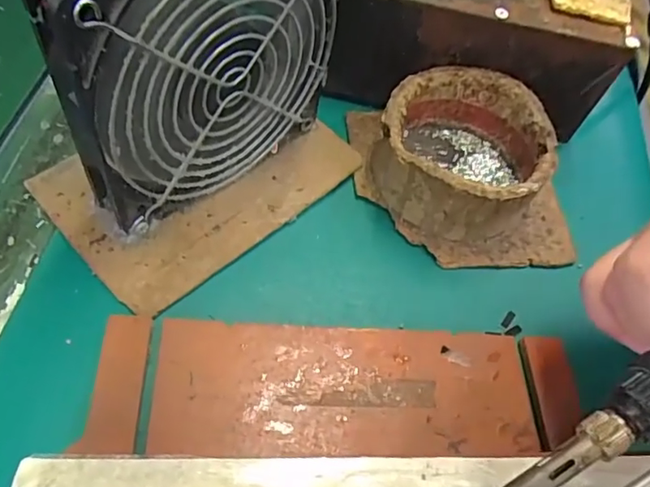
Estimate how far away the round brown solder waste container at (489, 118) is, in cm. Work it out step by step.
Opposite edges: (371, 155), (556, 154)
Actual size ≈ 9.4 cm
Size in pixels = √((556 − 371)² + (155 − 154)²) = 185 px
Focal length ≈ 540 px
Distance = focal length × actual size / size in pixels = 540 × 9.4 / 185 = 27.4 cm
